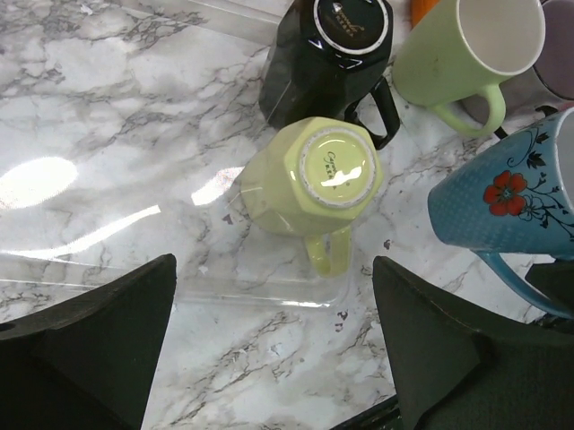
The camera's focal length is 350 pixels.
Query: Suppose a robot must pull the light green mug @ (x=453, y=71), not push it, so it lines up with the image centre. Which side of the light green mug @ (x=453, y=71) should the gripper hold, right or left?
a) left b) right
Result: a) left
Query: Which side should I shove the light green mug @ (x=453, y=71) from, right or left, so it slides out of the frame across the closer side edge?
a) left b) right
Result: a) left
